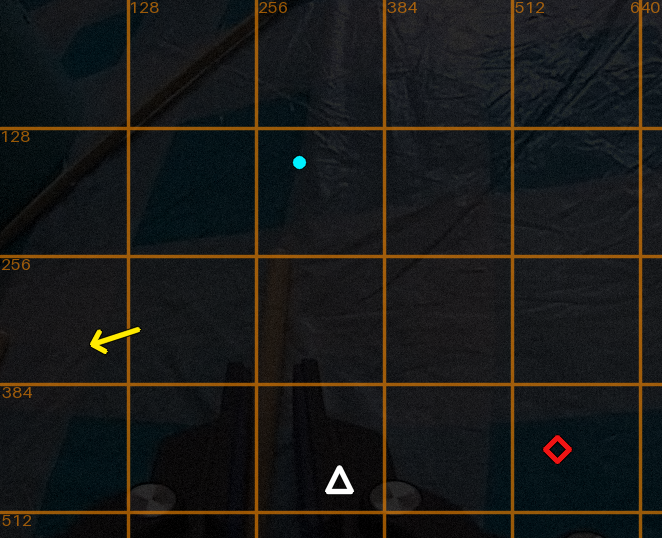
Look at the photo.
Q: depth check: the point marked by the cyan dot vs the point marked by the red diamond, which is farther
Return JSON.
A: {"value": "point marked by the cyan dot"}
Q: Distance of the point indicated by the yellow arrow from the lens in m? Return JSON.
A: {"value_m": 0.168}
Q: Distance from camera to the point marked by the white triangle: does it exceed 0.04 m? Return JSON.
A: {"value": true}
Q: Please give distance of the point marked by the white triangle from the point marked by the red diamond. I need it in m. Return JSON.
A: {"value_m": 0.043}
